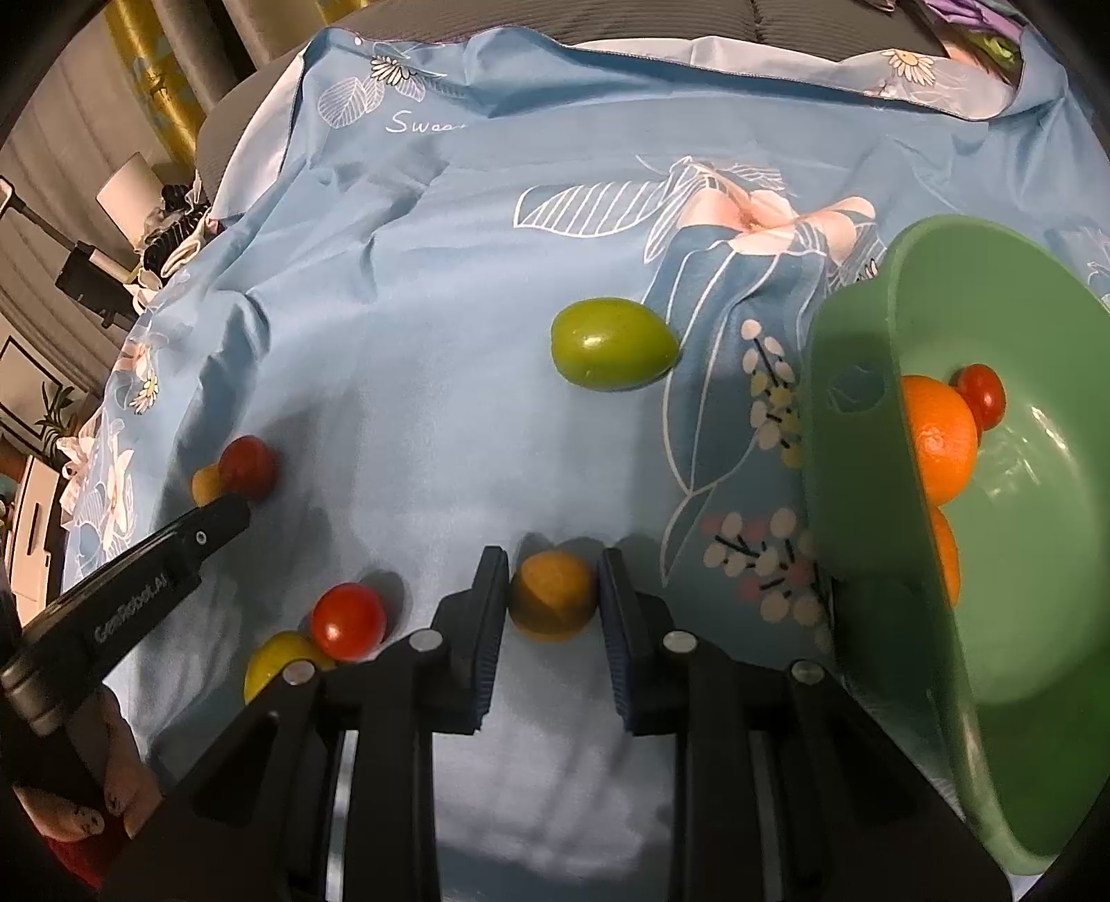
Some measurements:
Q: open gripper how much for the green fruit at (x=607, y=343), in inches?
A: Around 1.8 in across.
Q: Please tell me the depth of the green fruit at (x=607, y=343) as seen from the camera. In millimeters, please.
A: Looks like 140 mm.
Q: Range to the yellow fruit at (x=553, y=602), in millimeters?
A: Maybe 112 mm.
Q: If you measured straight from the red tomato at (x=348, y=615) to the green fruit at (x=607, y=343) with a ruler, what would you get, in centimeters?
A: Roughly 12.4 cm.
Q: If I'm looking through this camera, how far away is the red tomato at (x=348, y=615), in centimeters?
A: About 11.8 cm from the camera.
